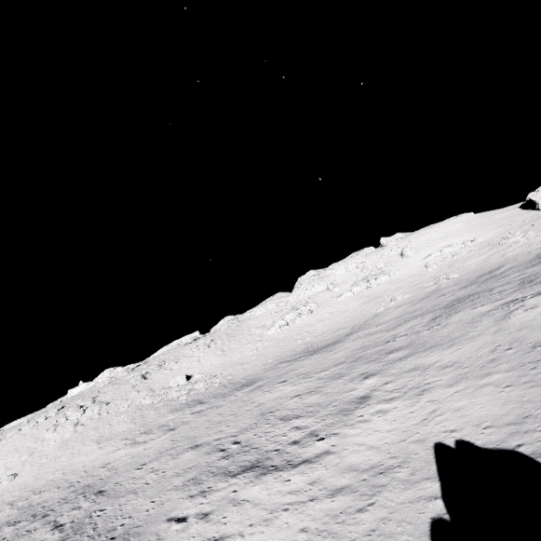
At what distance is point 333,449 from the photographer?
14877 mm

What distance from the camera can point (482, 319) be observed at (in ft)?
70.1

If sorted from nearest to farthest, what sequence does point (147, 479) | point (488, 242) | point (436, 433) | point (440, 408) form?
point (436, 433), point (440, 408), point (147, 479), point (488, 242)

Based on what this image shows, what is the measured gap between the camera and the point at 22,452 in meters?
36.4

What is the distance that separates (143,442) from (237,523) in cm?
1966

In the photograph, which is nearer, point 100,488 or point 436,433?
point 436,433

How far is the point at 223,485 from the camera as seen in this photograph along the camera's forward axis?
1539 centimetres

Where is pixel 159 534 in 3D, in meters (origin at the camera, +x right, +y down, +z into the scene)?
(-5.03, 12.04, 13.34)

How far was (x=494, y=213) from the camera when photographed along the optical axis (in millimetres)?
65136

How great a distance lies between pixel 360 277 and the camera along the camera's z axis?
216ft

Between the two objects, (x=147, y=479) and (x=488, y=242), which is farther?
(x=488, y=242)

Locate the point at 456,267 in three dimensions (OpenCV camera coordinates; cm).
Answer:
(3109, -32, 4920)

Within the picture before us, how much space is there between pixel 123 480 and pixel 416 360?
22036mm

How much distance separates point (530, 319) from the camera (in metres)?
17.6

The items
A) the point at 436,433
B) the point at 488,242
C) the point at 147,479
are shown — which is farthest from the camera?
the point at 488,242

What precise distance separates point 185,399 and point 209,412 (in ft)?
32.4

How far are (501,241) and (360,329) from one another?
30.3 meters

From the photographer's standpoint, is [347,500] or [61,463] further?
[61,463]

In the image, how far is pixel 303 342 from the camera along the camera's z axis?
153 ft

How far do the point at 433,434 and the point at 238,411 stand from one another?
56.0ft

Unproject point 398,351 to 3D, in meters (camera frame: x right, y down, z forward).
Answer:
(10.23, 6.51, 23.38)

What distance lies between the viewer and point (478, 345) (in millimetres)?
18018

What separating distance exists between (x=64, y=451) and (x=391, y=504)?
37835mm
